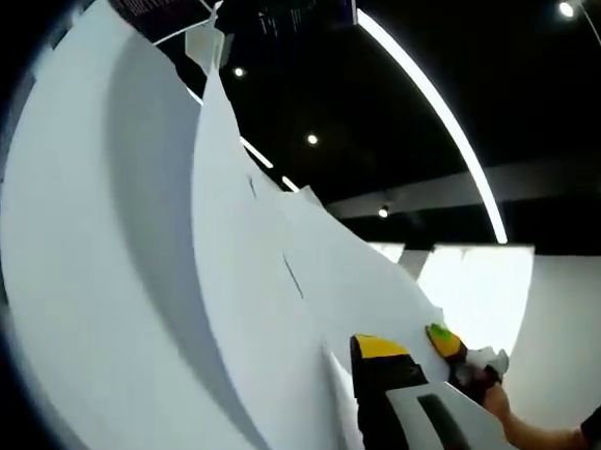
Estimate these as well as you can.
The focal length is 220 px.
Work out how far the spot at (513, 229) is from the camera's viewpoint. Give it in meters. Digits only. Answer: 1.784
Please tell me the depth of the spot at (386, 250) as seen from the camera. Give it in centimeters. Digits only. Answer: 400.9
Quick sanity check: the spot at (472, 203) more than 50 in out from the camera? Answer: Yes
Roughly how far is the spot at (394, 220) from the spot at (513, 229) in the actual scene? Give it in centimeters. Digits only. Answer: 203.1
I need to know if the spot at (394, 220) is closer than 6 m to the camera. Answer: Yes
